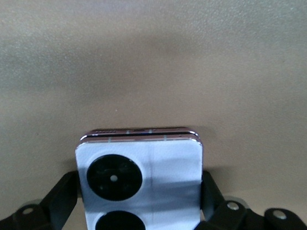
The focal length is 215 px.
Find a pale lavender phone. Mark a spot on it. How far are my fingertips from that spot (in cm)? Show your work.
Where the fingertips would meet: pixel (137, 176), depth: about 16.4 cm
Pale lavender phone: pixel (139, 178), depth: about 12.5 cm
Forward = object depth - fingertip depth = 12.5 - 16.4 = -3.9 cm
Right of the fingertips: about 0.4 cm
Down from the fingertips: about -1.3 cm
Distance = sqrt(forward^2 + right^2 + down^2) = sqrt((-3.9)^2 + 0.4^2 + (-1.3)^2) = 4.1 cm
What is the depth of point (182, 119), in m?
0.131
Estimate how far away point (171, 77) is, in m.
0.123
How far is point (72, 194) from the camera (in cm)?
13.9
